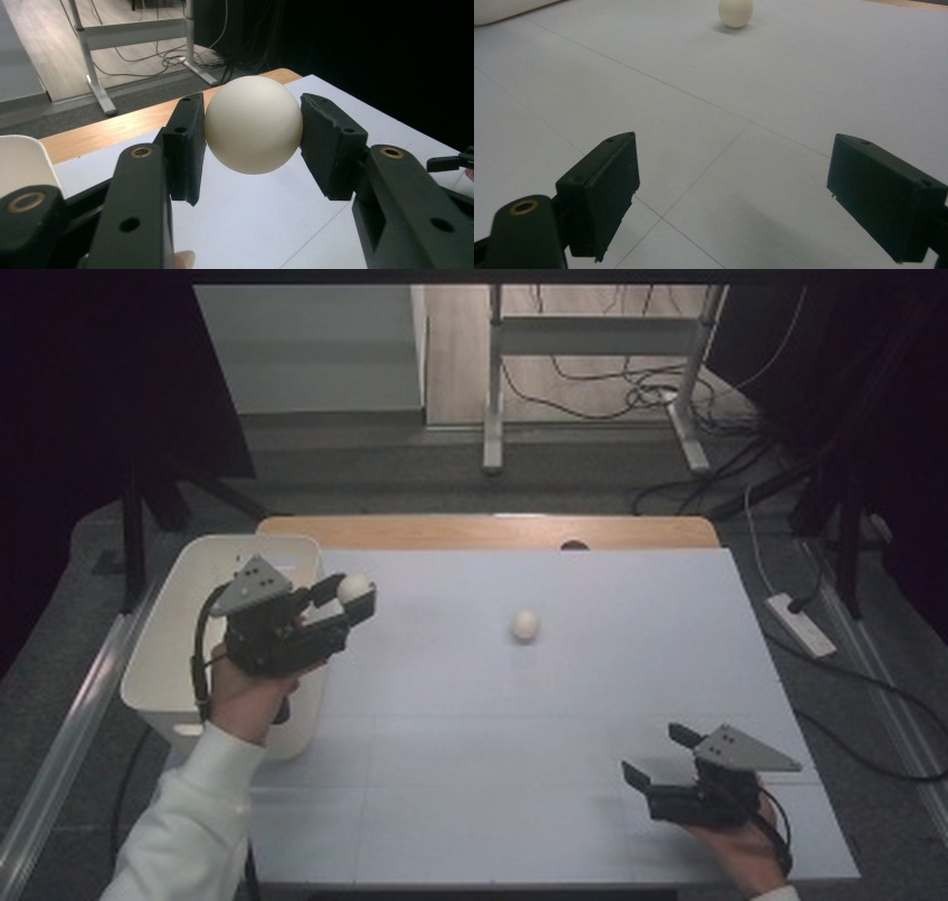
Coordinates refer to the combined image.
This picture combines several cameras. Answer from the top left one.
- the pale ball seen at (x=254, y=124)/the point at (x=397, y=103) closer to camera: The pale ball seen at (x=254, y=124).
- camera depth of the point at (x=293, y=206): 347 mm.
- camera proximity the point at (x=398, y=212) vs the point at (x=352, y=245): The point at (x=398, y=212).
- depth to the point at (x=9, y=137): 190 mm.
- the point at (x=196, y=82) distance from viewpoint: 2010 mm.
- the point at (x=387, y=99) distance from viewpoint: 1145 mm.
